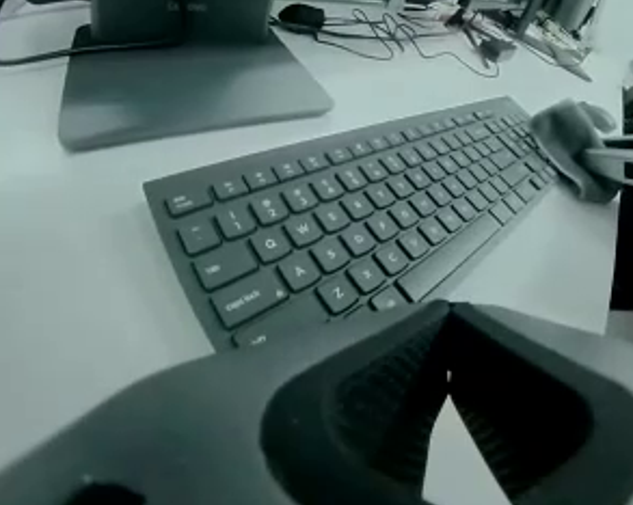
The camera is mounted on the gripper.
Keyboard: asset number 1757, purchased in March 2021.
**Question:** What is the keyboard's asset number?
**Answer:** 1757

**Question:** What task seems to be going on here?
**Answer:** apparently wiping the keyboard with a cloth

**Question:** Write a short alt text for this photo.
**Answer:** A dark keyboard on a white desk, with a gripper in the foreground and a soft grey cloth at the right.

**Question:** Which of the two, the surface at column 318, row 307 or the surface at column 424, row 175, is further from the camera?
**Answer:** The surface at column 424, row 175

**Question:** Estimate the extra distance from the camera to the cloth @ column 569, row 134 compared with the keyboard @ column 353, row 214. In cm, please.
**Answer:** 7.6 centimeters

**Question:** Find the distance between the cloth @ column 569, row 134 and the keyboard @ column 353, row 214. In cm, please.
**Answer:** 28.2 centimeters

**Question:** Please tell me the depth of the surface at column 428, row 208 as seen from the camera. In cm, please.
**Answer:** 20.9 centimeters

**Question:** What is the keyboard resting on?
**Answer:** a white desk

